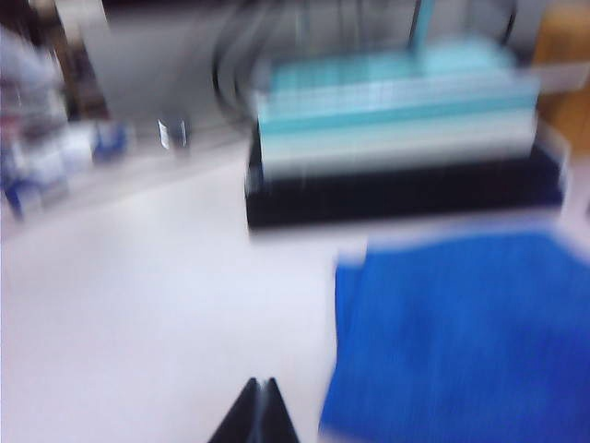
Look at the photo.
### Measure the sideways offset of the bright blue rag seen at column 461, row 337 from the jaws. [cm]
10.7 cm to the right

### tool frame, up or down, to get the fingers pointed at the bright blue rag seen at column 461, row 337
down

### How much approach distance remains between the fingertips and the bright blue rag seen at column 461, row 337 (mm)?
approximately 126 mm

